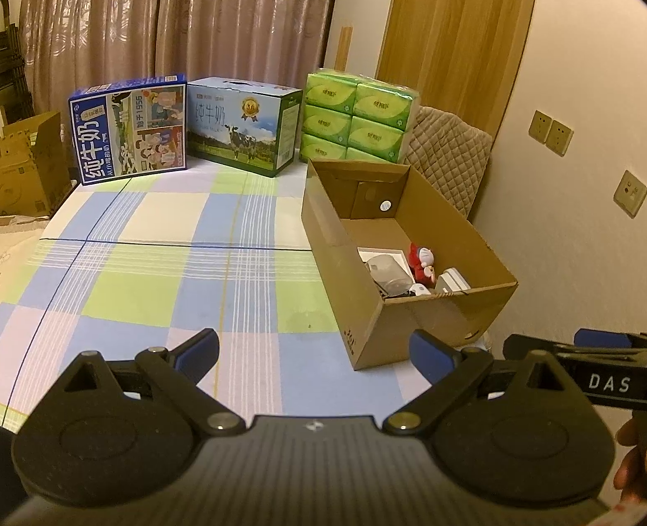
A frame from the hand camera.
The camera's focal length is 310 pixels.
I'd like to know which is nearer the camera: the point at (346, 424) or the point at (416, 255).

point at (346, 424)

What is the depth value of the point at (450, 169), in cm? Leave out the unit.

90.1

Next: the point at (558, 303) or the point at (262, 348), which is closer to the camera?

point at (262, 348)

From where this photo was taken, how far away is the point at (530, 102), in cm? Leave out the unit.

72.8

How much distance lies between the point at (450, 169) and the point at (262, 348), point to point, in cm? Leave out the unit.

82.3

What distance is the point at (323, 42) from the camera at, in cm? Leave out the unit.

125.8

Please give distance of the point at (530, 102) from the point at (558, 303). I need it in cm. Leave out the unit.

63.4

